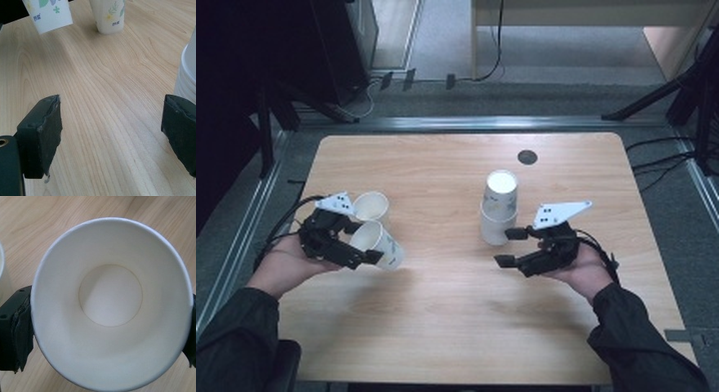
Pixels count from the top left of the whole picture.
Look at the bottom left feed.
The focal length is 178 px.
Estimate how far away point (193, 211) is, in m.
0.28
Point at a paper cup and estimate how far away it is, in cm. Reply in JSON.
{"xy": [111, 304], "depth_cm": 13.8}
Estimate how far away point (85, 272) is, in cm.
13.0
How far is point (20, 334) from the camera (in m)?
0.08
